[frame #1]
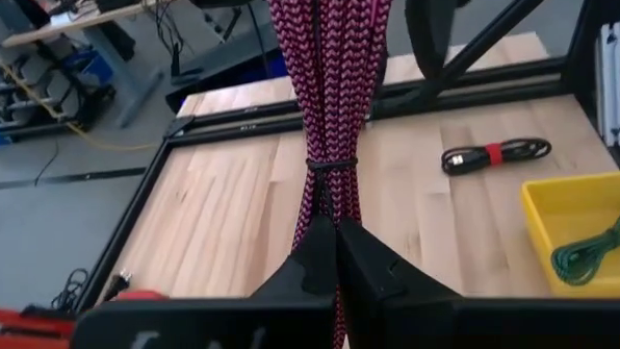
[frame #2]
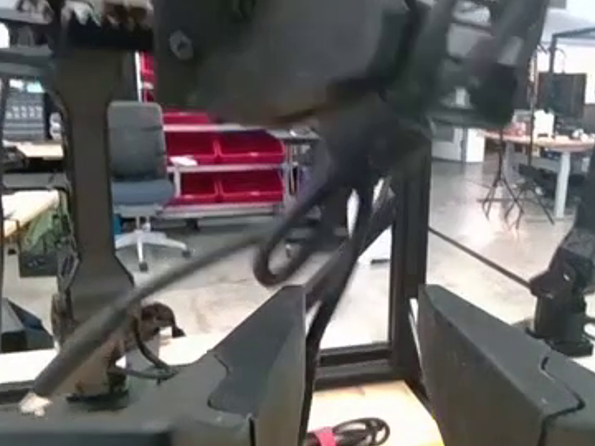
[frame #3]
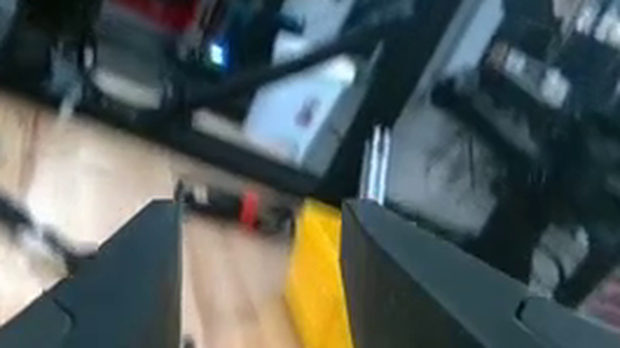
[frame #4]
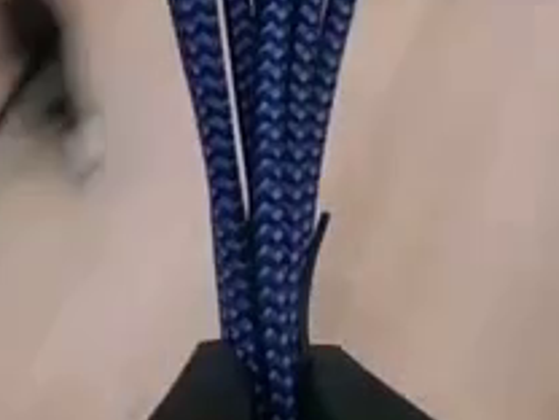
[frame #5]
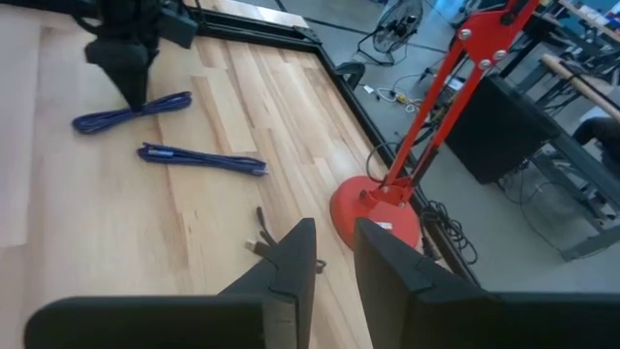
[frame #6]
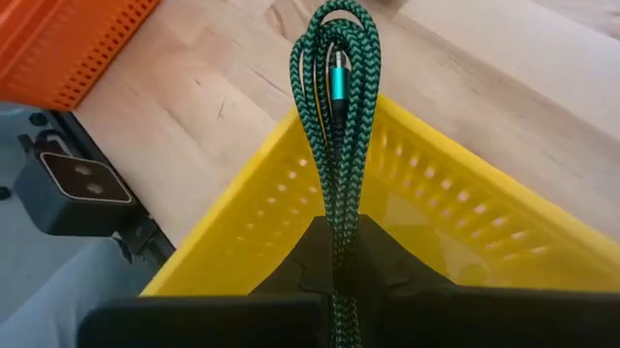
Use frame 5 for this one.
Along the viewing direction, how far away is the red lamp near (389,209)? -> 48.8 centimetres
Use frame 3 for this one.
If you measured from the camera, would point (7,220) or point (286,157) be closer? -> Point (7,220)
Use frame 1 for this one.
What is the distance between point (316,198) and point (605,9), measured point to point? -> 53.4 centimetres
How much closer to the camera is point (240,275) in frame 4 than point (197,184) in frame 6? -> 10.5 centimetres
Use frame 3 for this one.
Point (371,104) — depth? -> 83.6 centimetres
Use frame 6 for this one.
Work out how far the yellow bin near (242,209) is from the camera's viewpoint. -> 12.1 centimetres
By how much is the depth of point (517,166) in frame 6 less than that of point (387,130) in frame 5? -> 222.8 centimetres
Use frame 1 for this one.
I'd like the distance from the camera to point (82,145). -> 260.9 centimetres
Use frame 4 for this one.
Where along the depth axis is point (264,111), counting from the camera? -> 10.2 centimetres
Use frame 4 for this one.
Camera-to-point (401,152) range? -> 31.5 centimetres
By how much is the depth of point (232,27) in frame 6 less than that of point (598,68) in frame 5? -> 219.0 centimetres
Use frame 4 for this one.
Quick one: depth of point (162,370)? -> 25.0 centimetres
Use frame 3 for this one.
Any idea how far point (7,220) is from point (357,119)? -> 44.5 centimetres
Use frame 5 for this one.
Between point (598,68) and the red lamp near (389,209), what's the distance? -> 300.7 centimetres
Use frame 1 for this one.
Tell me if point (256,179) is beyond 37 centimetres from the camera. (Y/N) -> Y
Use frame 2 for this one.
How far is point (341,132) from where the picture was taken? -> 10.4 centimetres
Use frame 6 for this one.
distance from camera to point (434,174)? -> 11.6 centimetres
